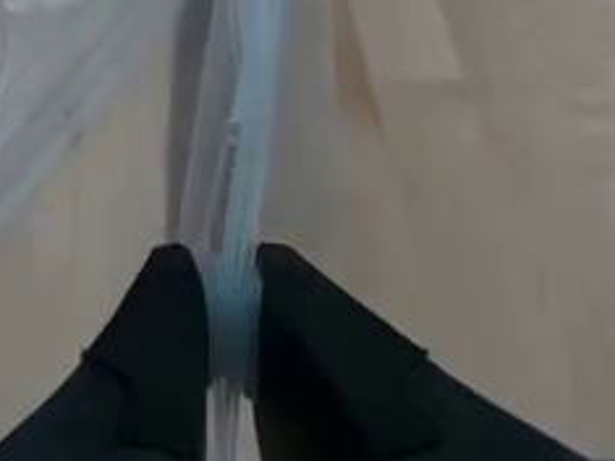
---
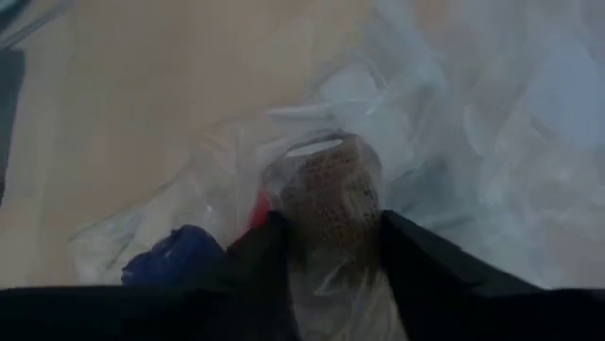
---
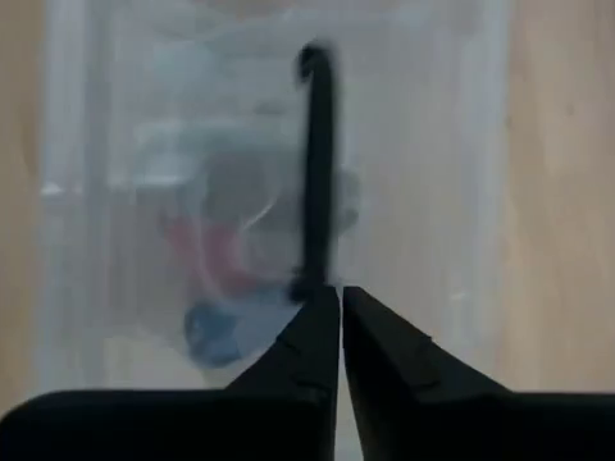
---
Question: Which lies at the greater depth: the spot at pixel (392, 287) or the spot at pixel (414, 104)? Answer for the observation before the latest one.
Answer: the spot at pixel (414, 104)

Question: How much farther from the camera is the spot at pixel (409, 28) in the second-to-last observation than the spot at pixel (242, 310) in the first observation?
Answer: 93 millimeters

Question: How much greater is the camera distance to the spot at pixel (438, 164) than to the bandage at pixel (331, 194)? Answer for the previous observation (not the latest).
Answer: 93 millimeters

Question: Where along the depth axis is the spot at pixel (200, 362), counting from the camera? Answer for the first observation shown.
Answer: 74 millimeters

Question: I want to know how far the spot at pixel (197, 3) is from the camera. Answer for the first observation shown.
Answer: 370 millimeters

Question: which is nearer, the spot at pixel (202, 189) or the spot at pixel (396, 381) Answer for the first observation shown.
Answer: the spot at pixel (396, 381)

